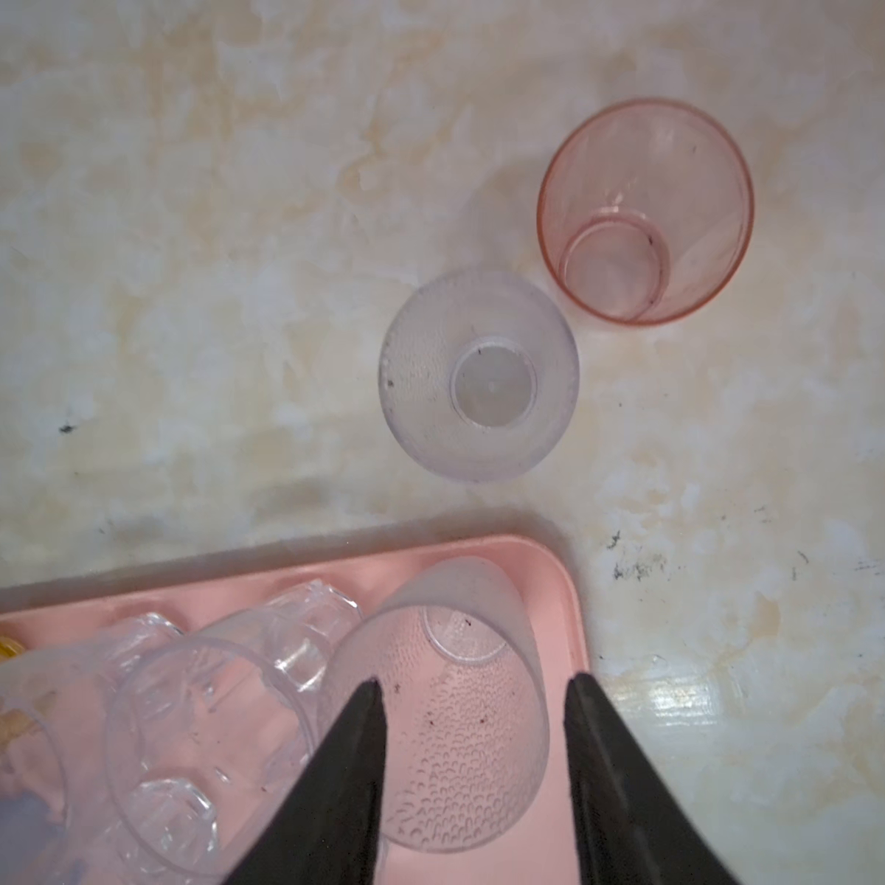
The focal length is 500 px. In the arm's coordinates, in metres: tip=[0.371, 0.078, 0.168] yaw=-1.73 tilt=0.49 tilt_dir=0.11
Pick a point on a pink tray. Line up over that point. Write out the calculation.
Pink tray: pixel (530, 855)
Where the gripper would land: (511, 532)
Gap right in the image ≈ 0.009 m
Gap up in the image ≈ -0.158 m
Image right, in the arm's axes = (cos(yaw), sin(yaw)) = (cos(-1.73), sin(-1.73)) = (-0.159, -0.987)
Image up, in the arm's axes = (-sin(yaw), cos(yaw)) = (0.987, -0.159)
Move = gap right · image right + gap up · image up = 0.009 · (-0.159, -0.987) + (-0.158) · (0.987, -0.159) = (-0.157, 0.016) m
Target = tip + move = (0.371, 0.078) + (-0.157, 0.016) = (0.214, 0.094) m
Distance to move = √((-0.157)² + 0.016²) = 0.158 m
Lined up already (within 0.02 m)? 0.158 ≥ 0.02, so no
